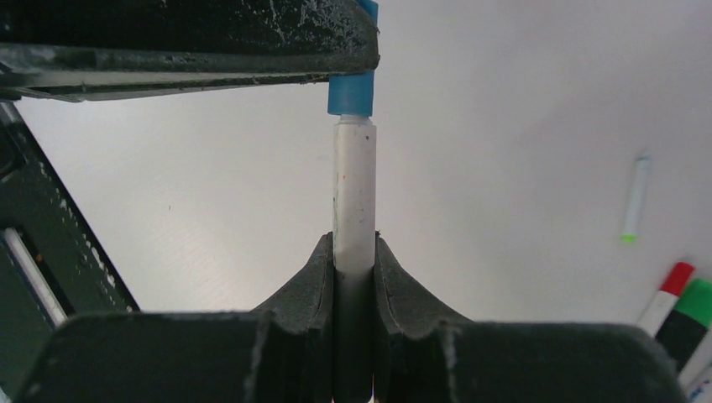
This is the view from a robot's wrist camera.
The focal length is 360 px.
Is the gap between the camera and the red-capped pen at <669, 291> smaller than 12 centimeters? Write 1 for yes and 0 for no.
0

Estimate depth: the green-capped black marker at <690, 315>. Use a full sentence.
The estimated depth of the green-capped black marker at <690, 315> from the camera is 28.1 centimeters.

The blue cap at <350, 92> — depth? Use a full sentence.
The range from the camera to the blue cap at <350, 92> is 9.6 centimeters.

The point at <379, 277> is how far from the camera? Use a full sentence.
The distance between the lens and the point at <379, 277> is 9.8 centimeters.

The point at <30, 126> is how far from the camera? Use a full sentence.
The distance from the camera to the point at <30, 126> comes out to 32.7 centimeters.

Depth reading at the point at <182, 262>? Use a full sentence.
Along the camera's viewing axis, the point at <182, 262> is 30.9 centimeters out.

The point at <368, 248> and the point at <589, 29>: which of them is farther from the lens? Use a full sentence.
Out of the point at <368, 248> and the point at <589, 29>, the one further from the camera is the point at <589, 29>.

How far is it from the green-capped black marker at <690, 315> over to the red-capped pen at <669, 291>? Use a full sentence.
The direct distance between the green-capped black marker at <690, 315> and the red-capped pen at <669, 291> works out to 2.0 centimeters.

